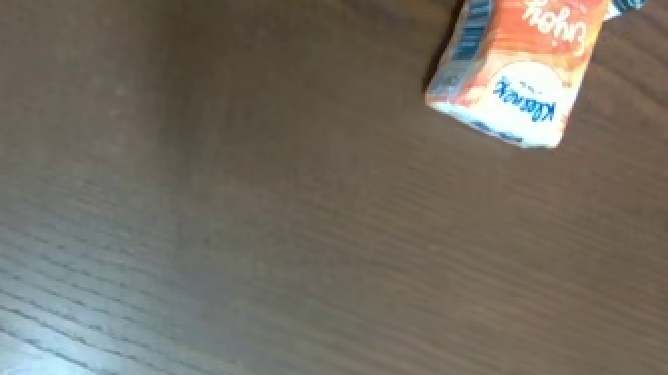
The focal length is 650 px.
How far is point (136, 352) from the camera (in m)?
0.28
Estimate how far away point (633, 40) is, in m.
0.29
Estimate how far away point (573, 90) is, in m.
0.26
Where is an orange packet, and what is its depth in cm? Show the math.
Location: (507, 82)
Endpoints: (460, 12), (589, 61)
Span in the image = sqrt((589 - 460)**2 + (61 - 12)**2) = 138 px
Actual span ~ 5.4 cm
Depth = focal length * actual span / span in the image = 650 * 5.4 / 138 = 25.4 cm
